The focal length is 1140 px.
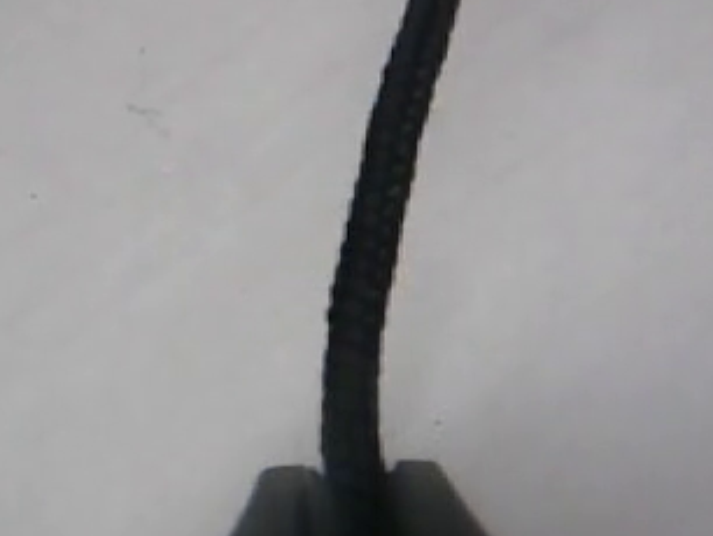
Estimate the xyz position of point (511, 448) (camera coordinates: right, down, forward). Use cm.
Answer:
(2.5, 3.0, 18.7)

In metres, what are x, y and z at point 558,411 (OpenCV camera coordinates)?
(0.033, 0.024, 0.188)

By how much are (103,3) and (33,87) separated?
0.020m

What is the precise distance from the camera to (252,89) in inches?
7.97

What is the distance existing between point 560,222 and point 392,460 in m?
0.049

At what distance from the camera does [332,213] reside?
0.197 m

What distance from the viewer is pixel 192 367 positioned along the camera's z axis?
19.4cm

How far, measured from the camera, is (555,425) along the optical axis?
0.614ft

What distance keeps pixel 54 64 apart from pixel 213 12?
30 mm

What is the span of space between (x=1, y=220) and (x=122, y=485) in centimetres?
5.2

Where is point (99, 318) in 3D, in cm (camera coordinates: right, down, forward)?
(-4.4, 0.9, 19.7)

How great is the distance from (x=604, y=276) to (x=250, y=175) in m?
0.063

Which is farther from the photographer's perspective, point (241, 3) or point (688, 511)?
point (241, 3)

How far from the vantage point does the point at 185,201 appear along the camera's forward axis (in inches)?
7.86

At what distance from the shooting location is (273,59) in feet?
0.667

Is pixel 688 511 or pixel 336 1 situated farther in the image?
pixel 336 1

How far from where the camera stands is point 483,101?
7.82 inches

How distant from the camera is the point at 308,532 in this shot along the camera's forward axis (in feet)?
0.321

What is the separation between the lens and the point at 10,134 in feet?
0.672

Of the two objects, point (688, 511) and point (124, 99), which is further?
point (124, 99)

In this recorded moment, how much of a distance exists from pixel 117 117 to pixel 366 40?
0.151 ft
